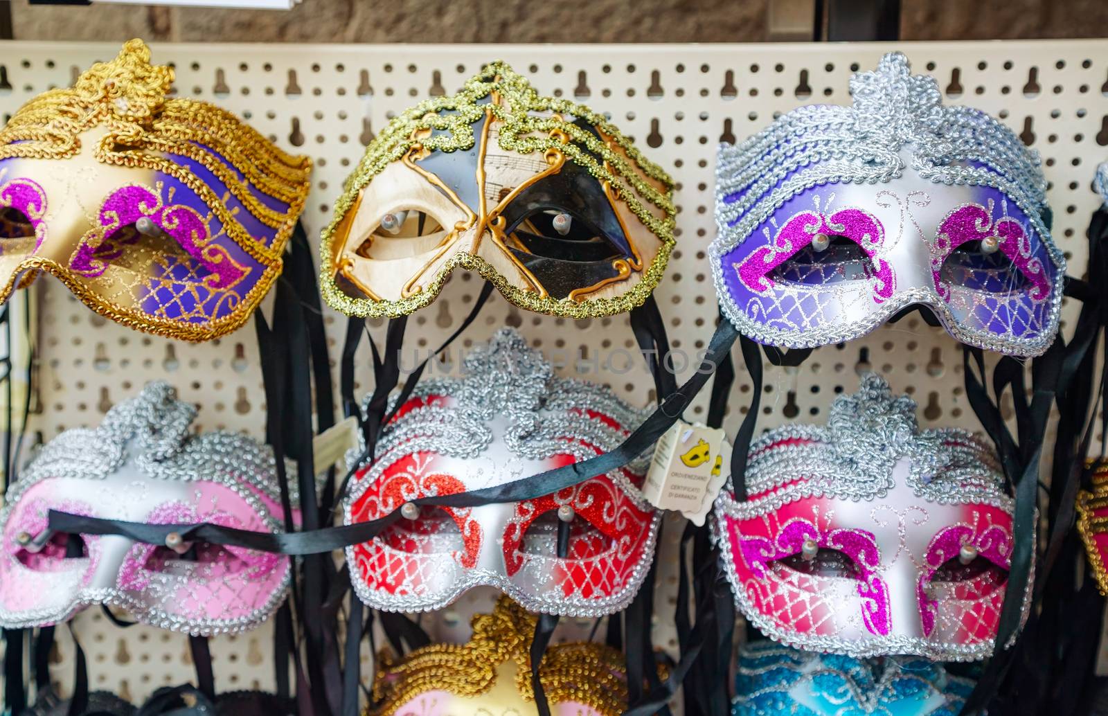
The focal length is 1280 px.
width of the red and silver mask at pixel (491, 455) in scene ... 165mm
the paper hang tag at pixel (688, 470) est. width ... 42mm
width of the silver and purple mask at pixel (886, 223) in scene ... 173mm
